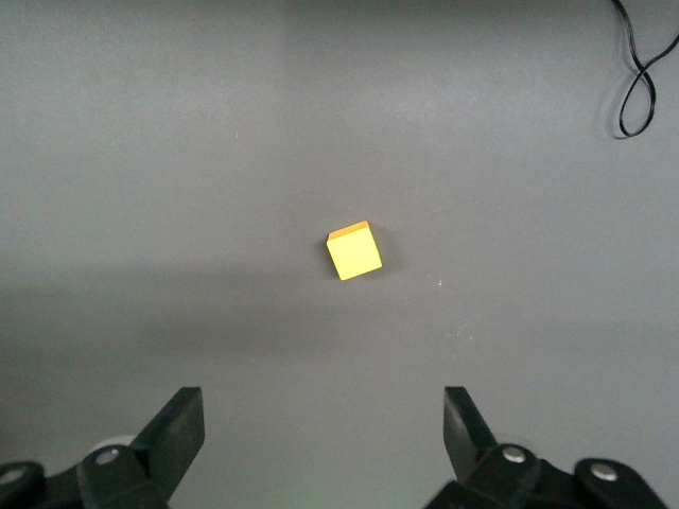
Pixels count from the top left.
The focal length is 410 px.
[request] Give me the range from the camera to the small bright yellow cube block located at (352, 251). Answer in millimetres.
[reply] 469
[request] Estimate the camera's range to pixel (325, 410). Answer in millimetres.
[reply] 576
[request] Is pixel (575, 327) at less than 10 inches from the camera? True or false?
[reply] False.
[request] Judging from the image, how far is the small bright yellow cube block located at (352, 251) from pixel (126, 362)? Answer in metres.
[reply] 0.358
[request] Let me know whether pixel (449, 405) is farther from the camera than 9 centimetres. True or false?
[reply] True.
